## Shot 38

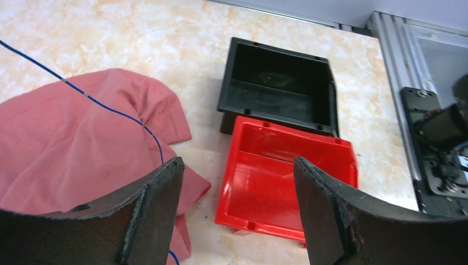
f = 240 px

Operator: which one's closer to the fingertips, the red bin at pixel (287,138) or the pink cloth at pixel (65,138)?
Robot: the red bin
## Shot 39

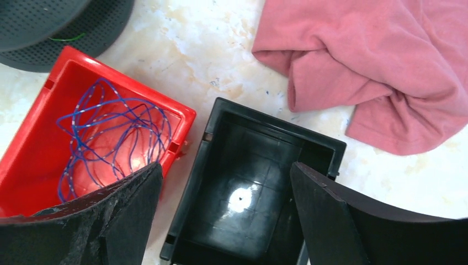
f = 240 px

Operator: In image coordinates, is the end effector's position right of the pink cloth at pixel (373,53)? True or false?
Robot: false
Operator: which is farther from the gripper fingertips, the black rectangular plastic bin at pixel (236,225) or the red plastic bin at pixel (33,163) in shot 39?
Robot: the red plastic bin
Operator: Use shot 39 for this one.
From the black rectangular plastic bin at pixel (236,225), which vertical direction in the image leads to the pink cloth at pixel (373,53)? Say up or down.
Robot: up
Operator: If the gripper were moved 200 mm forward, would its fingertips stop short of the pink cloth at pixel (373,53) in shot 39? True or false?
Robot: false
